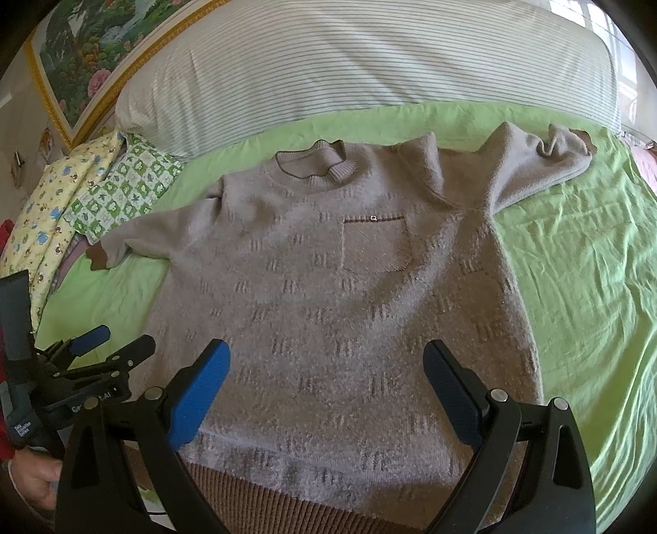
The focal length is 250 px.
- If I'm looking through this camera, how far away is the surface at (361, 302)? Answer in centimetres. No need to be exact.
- 25cm.
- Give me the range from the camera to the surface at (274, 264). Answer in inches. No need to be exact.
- 12in.
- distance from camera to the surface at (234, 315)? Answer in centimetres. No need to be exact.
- 28cm.
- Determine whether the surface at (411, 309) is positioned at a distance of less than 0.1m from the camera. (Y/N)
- N.
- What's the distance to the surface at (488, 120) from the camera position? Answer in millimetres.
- 356mm.
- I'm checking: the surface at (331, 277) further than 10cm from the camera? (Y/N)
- Y.
